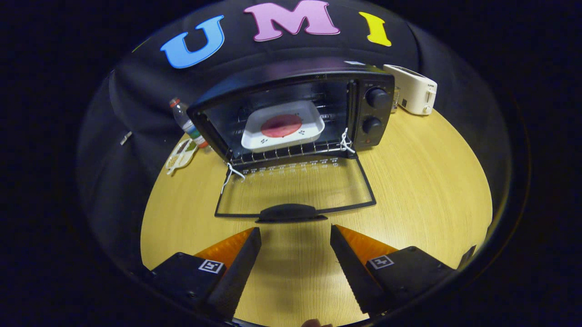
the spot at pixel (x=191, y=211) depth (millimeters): 263
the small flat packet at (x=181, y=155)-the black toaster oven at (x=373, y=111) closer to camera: black toaster oven
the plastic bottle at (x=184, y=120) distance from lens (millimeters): 294
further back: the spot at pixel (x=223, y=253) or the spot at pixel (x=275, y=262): spot at pixel (x=275, y=262)
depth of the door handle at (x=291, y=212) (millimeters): 218
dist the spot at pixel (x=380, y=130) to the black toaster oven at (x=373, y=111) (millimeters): 50
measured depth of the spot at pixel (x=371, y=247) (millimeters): 86
